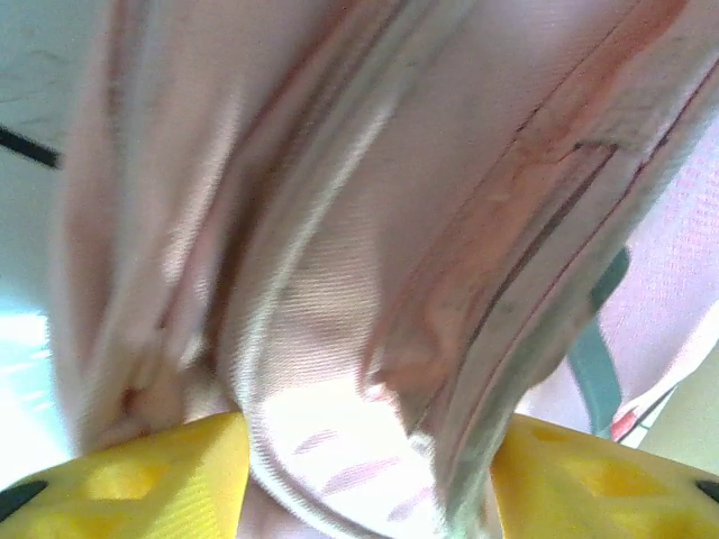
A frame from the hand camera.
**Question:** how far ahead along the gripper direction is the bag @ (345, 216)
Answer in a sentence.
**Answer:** The gripper's remaining advance to be level with the bag @ (345, 216) is 0.017 metres.

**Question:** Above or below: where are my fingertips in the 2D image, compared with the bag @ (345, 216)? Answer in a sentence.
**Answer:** In the 2D image, the fingertips are below the bag @ (345, 216).

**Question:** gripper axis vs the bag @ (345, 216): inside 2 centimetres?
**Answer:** no

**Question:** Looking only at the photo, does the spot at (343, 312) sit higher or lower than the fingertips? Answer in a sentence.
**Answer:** In the photo, the spot at (343, 312) appears higher than the fingertips.

